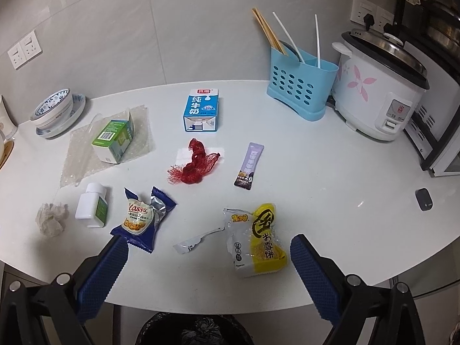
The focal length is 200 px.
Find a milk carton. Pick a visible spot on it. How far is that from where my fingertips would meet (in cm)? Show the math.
Where the fingertips would meet: pixel (212, 237), depth ≈ 12.9 cm
Milk carton: pixel (201, 110), depth ≈ 37.8 cm
Ahead = object depth − fingertip depth = 37.8 − 12.9 = 24.9 cm
Right of the fingertips ≈ -2.0 cm
Down from the fingertips ≈ -17.4 cm
Total distance = √(ahead² + right² + down²) = √(24.9² + (-2.0)² + (-17.4)²) = 30.4 cm
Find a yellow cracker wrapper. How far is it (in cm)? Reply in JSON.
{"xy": [255, 241], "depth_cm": 25.7}
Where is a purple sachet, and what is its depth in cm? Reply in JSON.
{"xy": [249, 166], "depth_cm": 33.9}
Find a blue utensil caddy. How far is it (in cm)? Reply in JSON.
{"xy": [301, 83], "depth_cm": 36.8}
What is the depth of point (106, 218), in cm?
30.4
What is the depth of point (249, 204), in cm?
30.5
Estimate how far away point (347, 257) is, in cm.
24.0
